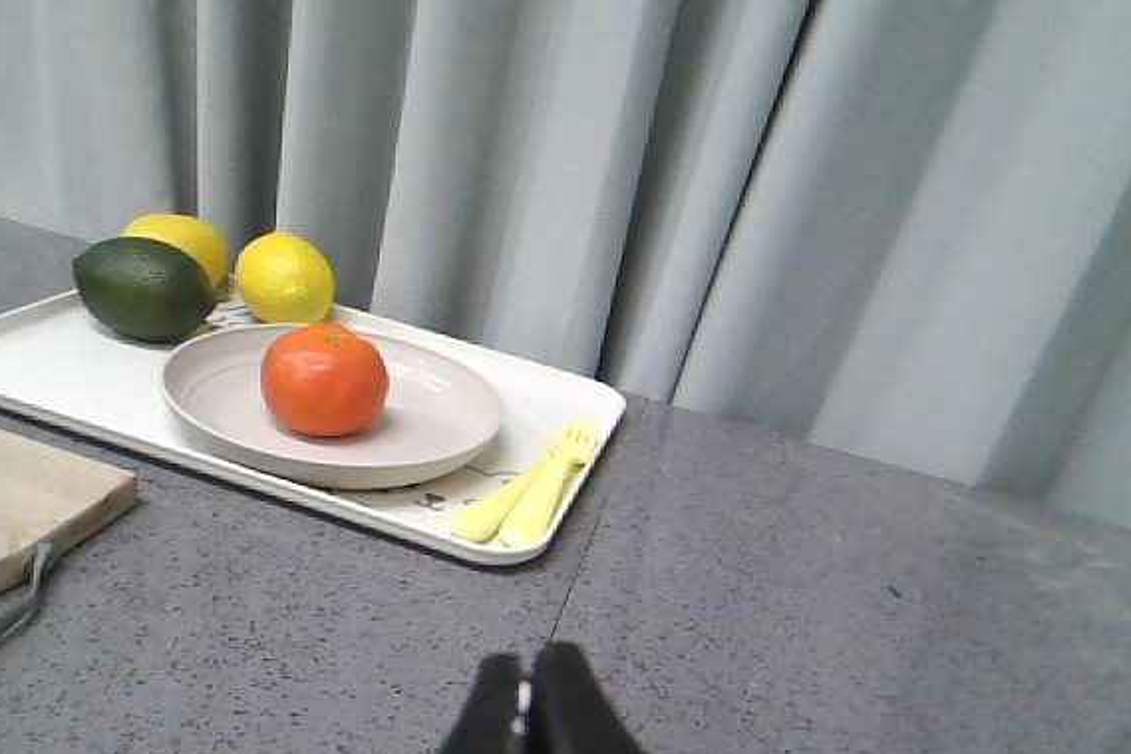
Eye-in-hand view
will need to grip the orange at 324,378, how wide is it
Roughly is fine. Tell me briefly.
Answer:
7 cm wide.
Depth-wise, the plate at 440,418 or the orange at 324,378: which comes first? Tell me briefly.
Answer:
It's the orange.
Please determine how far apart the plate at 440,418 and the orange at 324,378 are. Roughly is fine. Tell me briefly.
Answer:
Best guess: 11 cm.
